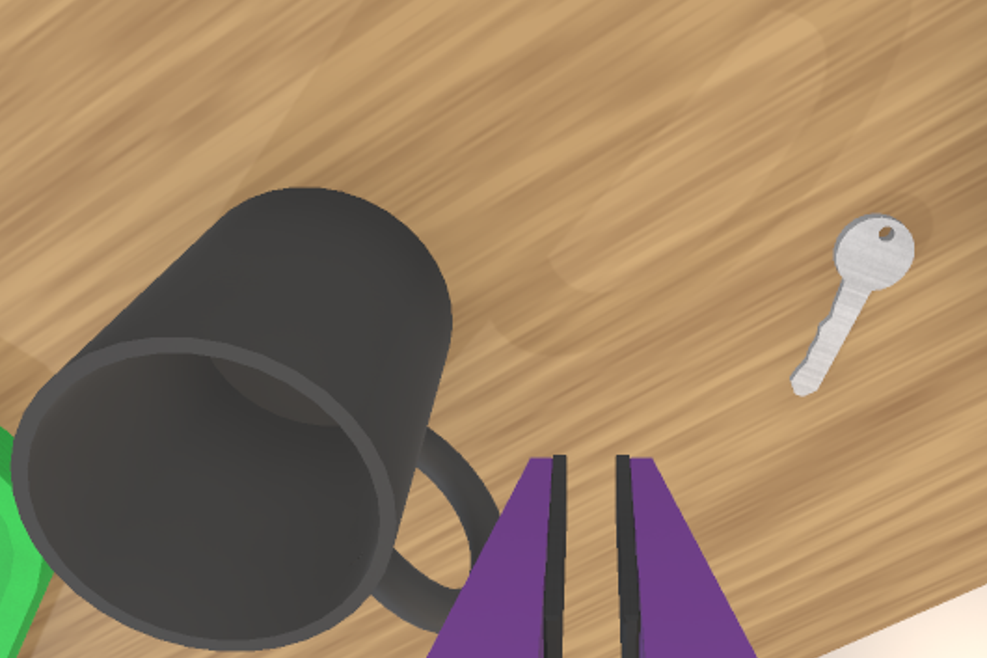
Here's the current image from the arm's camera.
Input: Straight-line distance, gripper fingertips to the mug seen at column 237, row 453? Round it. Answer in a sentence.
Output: The distance from the fingertips to the mug seen at column 237, row 453 is 12 centimeters.
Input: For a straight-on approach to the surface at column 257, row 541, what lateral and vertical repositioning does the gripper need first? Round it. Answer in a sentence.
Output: Lining up the fingers on the surface at column 257, row 541 means moving them 7 centimeters left and 5 centimeters down.
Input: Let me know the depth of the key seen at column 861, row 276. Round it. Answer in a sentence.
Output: The estimated depth of the key seen at column 861, row 276 from the camera is 24 centimeters.
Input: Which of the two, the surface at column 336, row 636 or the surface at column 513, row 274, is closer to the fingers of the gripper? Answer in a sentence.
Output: Of the surface at column 336, row 636 and the surface at column 513, row 274, the manipulator's fingertips sit nearer to the surface at column 513, row 274.
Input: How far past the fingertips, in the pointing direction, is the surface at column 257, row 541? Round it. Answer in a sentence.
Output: Along the gripper's pointing direction, the surface at column 257, row 541 lies ahead of the fingertips by 4 centimeters.
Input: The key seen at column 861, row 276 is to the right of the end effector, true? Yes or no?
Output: Yes.
